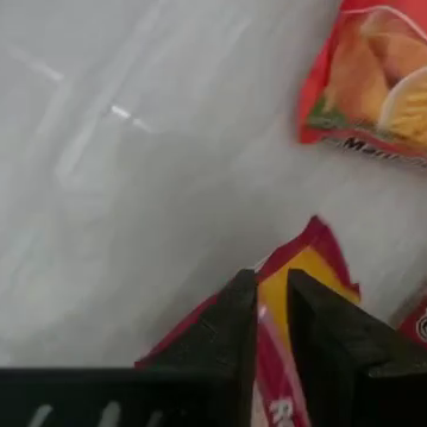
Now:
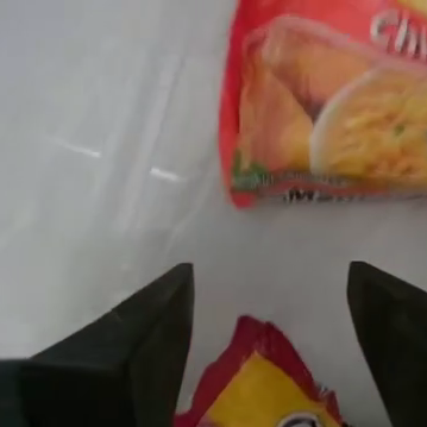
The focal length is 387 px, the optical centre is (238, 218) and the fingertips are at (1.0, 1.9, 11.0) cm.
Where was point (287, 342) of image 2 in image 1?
[331, 244]
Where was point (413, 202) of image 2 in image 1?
[425, 170]
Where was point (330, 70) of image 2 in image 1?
[411, 55]
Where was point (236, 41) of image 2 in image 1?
[340, 11]
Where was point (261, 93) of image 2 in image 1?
[354, 58]
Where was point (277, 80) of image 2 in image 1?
[370, 52]
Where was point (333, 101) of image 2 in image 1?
[407, 78]
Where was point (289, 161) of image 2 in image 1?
[364, 114]
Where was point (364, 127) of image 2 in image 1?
[422, 103]
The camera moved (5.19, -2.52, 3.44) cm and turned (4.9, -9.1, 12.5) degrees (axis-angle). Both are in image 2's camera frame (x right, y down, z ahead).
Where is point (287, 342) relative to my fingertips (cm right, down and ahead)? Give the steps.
Match in image 1: (331, 244)
Lens distortion: small
With the camera's turn undone = (331, 244) rotated by (-4.9, 9.1, -12.5) degrees = (407, 251)
Shift in x = 407 - 287 = 120 px
Pixels from centre = 407 - 238 = 169 px
Depth = (focal length * move right - pixels from centre * move ahead) / shift = (387 * 5.19 - 169 * 3.44) / 120 = (2008.53 - 581.36) / 120 = 1427.17 / 120 = 11.9 cm
Right of the camera = (x - centre x) * depth / focal length = (287 - 238) * 11.9 / 387 = 1.5 cm
Down from the camera = (y - centre y) * depth / focal length = (342 - 218) * 11.9 / 387 = 3.8 cm
Offset = (right, down, depth) - fingertips = (1.5, 3.8, 11.9) - (1.0, 1.9, 11.0) = (0.5, 1.9, 0.9) cm
Between the fingers? no
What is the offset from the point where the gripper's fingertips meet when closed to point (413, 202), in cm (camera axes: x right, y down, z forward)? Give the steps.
Match in image 1: (425, 170)
Lens distortion: small
With the camera's turn undone = (425, 170) rotated by (-4.9, 9.1, -12.5) degrees = (491, 151)
Shift in x = 491 - 413 = 78 px
Pixels from centre = 491 - 238 = 253 px
Depth = (focal length * move right - pixels from centre * move ahead) / shift = (387 * 5.19 - 253 * 3.44) / 78 = (2008.53 - 870.32) / 78 = 1138.21 / 78 = 14.6 cm
Right of the camera = (x - centre x) * depth / focal length = (413 - 238) * 14.6 / 387 = 6.6 cm
Down from the camera = (y - centre y) * depth / focal length = (202 - 218) * 14.6 / 387 = -0.6 cm
Offset = (right, down, depth) - fingertips = (6.6, -0.6, 14.6) - (1.0, 1.9, 11.0) = (5.6, -2.5, 3.6) cm
Between the fingers? no
